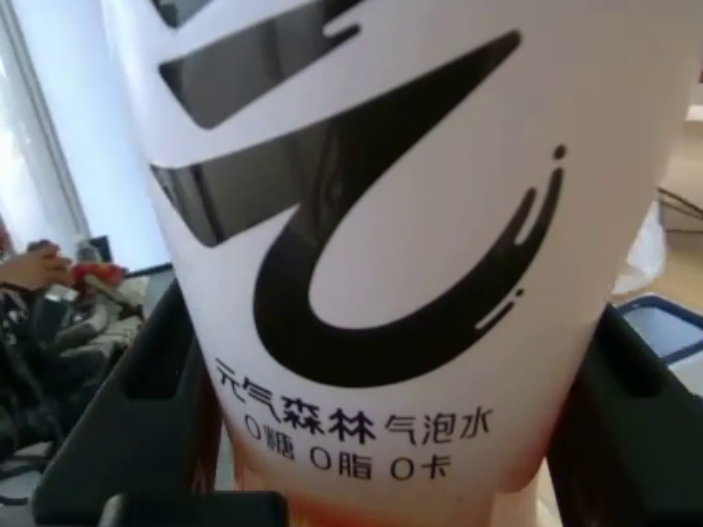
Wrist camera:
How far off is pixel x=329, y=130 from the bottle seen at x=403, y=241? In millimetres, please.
13 mm
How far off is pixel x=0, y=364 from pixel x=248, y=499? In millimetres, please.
475 mm
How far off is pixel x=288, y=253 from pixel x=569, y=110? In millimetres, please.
30 mm
